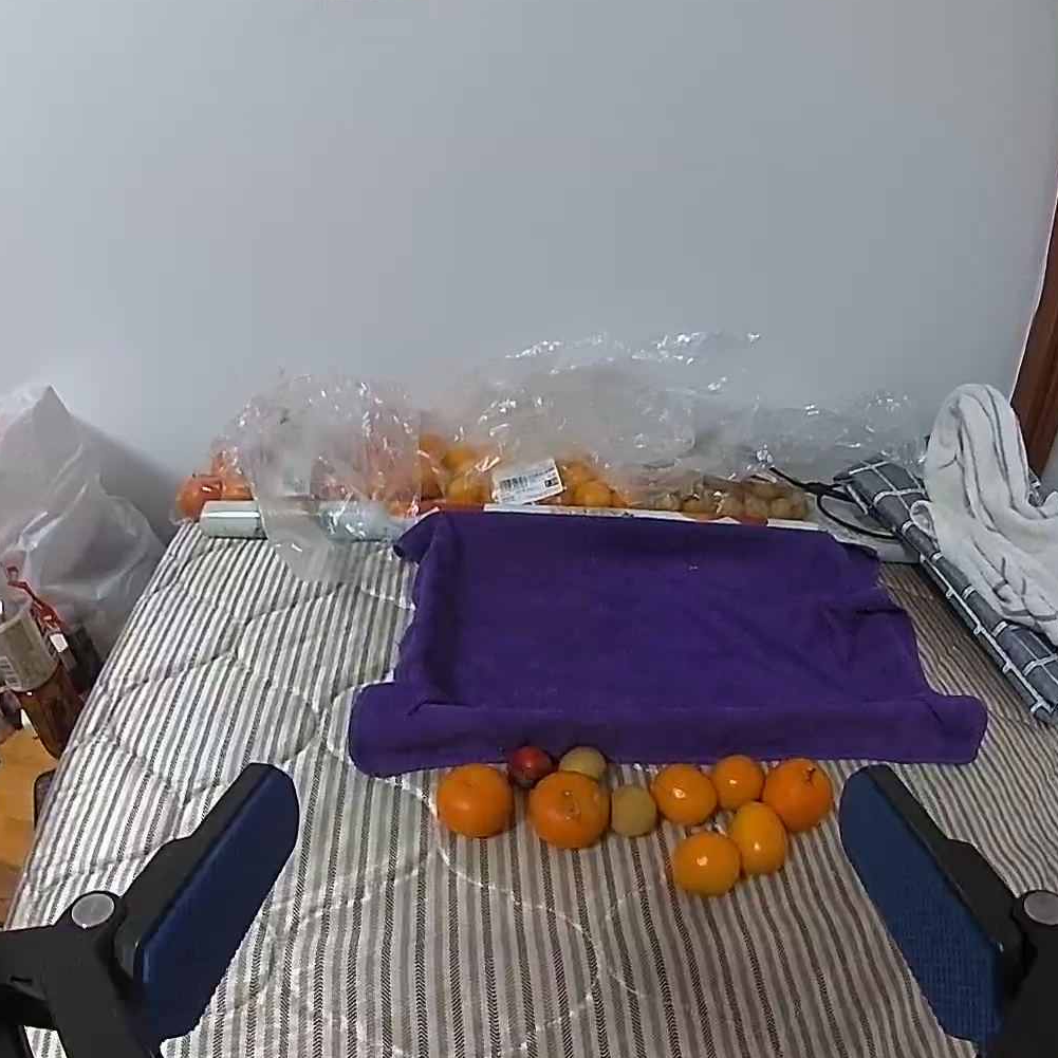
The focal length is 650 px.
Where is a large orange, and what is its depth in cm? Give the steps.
Location: (472, 797)
Edge pixels: (434, 801), (513, 801)
Span in the image = 513 - 434 = 79 px
Real span ≈ 4.0 cm
Depth = focal length × real span / span in the image = 650 × 4.0 / 79 = 32.9 cm
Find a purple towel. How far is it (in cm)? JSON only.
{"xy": [636, 639], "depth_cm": 44.9}
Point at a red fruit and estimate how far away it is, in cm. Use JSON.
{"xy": [525, 767], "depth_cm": 34.1}
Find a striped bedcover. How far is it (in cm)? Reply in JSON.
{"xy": [443, 1025], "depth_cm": 23.5}
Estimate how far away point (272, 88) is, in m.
0.400
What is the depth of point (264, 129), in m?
0.422
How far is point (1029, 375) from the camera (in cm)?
64.3
